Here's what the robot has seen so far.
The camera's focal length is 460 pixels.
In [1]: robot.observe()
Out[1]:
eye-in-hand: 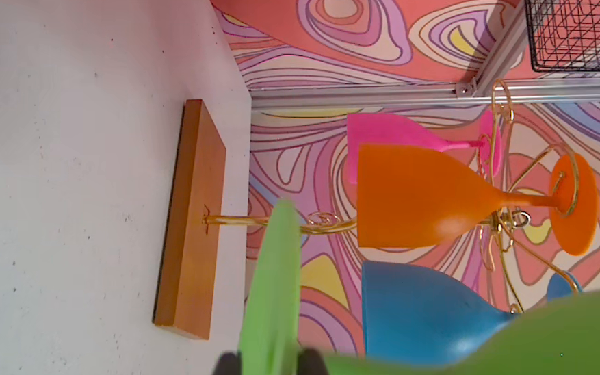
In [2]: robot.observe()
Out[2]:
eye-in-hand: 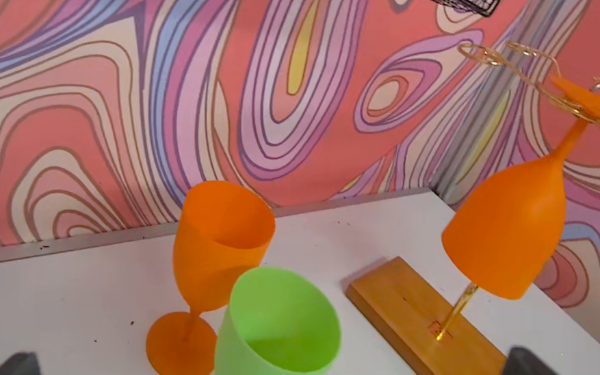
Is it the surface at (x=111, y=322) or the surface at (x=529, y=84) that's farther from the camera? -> Checking the surface at (x=111, y=322) against the surface at (x=529, y=84), the farther from the camera turns out to be the surface at (x=529, y=84).
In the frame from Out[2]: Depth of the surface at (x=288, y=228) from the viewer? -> Looking through the camera, the surface at (x=288, y=228) is about 699 millimetres away.
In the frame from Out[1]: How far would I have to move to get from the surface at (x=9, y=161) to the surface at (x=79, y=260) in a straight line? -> The 3D distance between the surface at (x=9, y=161) and the surface at (x=79, y=260) comes to 88 millimetres.
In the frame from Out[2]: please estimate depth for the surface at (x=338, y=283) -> The depth of the surface at (x=338, y=283) is 647 millimetres.
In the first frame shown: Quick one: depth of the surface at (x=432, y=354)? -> The z-distance from the camera to the surface at (x=432, y=354) is 392 millimetres.
